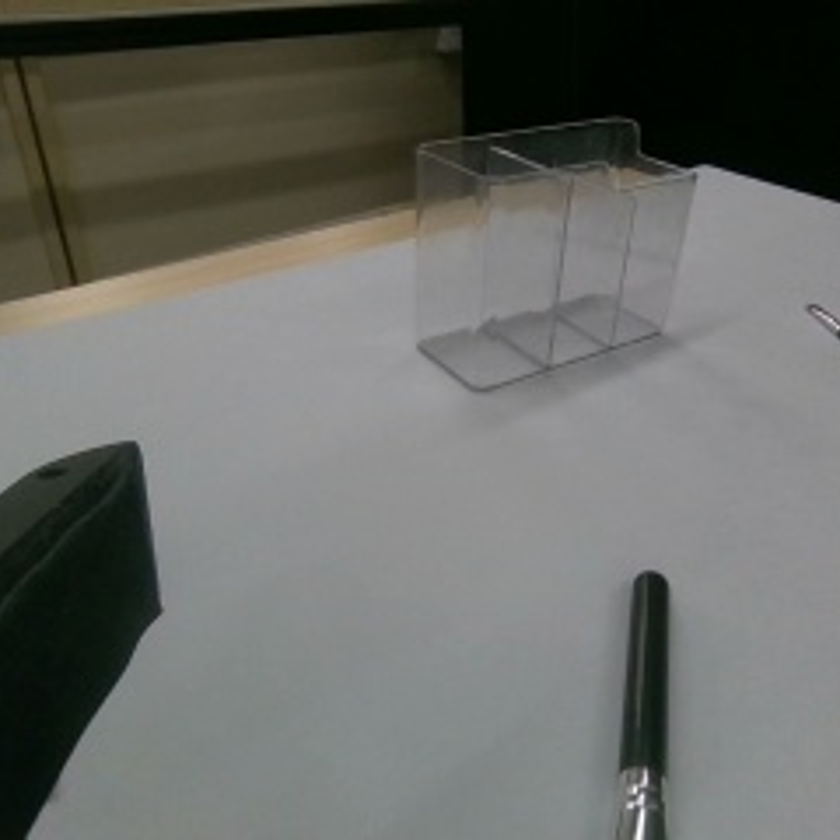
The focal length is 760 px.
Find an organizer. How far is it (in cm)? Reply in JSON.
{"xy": [551, 211], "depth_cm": 32.2}
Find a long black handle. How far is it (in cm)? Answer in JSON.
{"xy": [645, 715], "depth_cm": 20.0}
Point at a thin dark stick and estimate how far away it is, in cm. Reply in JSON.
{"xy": [820, 313], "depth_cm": 42.8}
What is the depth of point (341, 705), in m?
0.21
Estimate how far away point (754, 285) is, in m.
0.47
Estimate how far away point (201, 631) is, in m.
0.23
